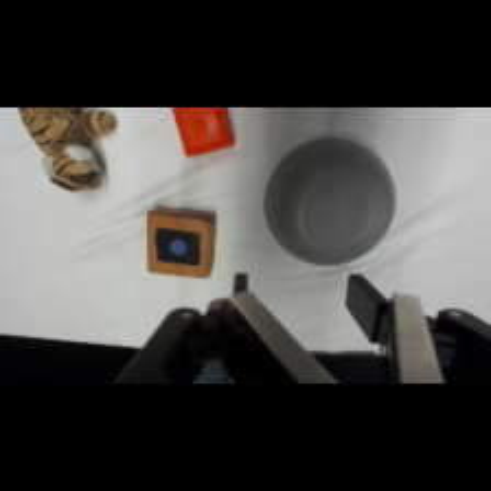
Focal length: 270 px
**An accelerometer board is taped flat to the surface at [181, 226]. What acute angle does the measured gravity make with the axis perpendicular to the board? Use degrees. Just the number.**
2

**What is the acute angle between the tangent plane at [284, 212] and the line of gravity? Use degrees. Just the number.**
52

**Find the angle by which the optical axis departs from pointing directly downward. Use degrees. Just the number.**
19

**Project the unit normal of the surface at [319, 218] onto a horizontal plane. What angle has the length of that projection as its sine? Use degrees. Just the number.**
5

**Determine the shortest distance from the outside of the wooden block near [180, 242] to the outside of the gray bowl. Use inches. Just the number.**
3

